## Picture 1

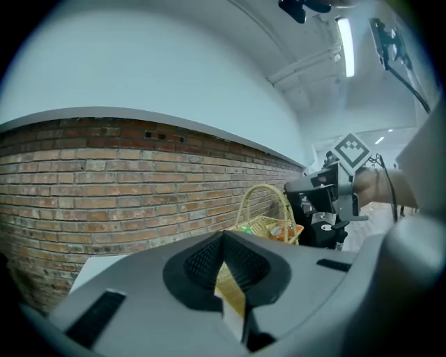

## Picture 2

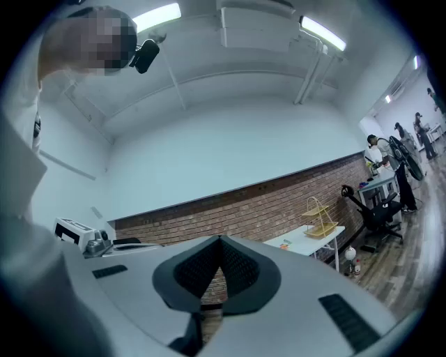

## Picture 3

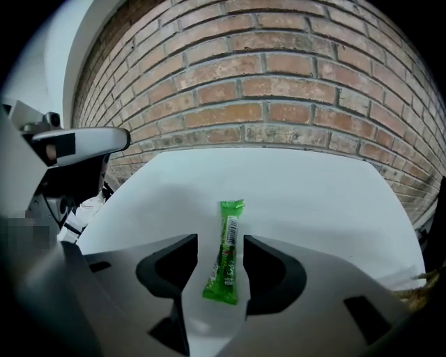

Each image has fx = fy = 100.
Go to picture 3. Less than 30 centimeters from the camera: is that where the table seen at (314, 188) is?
Yes.
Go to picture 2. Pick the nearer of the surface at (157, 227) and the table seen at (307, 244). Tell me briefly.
That's the table seen at (307, 244).
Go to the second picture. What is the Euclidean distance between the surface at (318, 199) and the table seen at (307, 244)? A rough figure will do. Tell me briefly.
About 92 centimeters, straight-line.
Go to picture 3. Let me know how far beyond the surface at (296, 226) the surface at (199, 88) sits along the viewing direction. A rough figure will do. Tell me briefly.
The surface at (199, 88) is farther by 10 centimeters.
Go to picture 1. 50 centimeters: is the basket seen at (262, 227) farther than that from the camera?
No.
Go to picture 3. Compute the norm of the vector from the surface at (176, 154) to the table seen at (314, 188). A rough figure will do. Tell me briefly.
Roughly 40 centimeters.
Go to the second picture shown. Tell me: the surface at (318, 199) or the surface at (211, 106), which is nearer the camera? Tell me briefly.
The surface at (318, 199) sits closer.
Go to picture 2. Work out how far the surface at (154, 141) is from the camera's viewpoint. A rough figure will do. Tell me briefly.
That's 145 centimeters.
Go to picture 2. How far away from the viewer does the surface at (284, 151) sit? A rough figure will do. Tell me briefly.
127 centimeters from the camera.
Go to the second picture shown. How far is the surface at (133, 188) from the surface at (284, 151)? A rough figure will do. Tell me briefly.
It comes to 215 centimeters.
